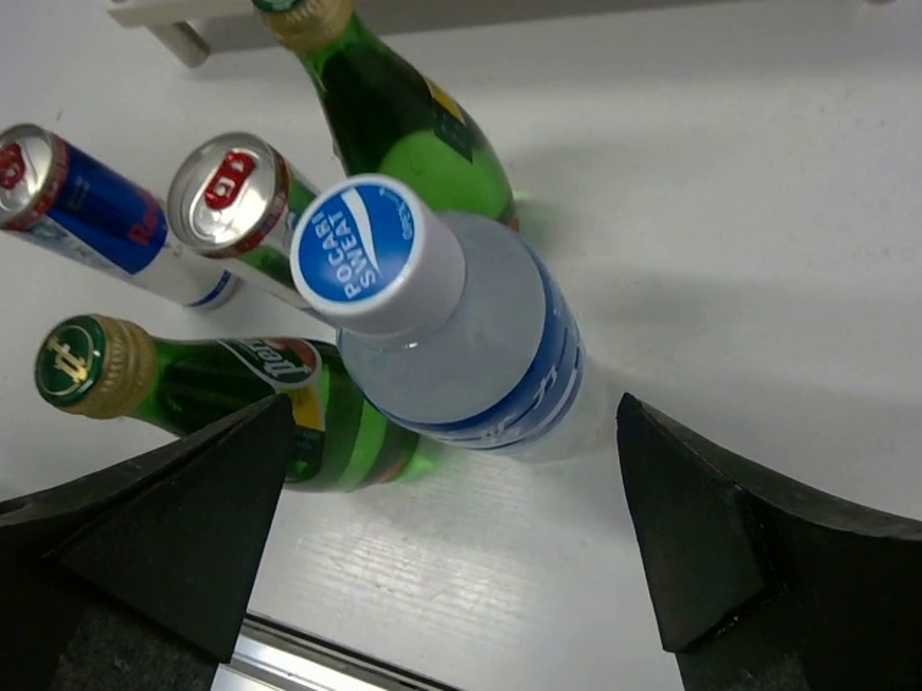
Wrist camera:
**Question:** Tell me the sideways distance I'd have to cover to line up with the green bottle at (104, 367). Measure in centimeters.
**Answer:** left 9.0 centimeters

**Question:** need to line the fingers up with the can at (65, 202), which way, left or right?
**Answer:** left

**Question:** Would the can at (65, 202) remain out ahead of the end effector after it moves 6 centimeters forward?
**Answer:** yep

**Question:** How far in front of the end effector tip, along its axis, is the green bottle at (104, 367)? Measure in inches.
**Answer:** ~0.2 inches

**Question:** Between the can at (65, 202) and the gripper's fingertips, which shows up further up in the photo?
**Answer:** the can at (65, 202)

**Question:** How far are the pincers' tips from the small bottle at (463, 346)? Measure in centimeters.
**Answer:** ~3.3 centimeters

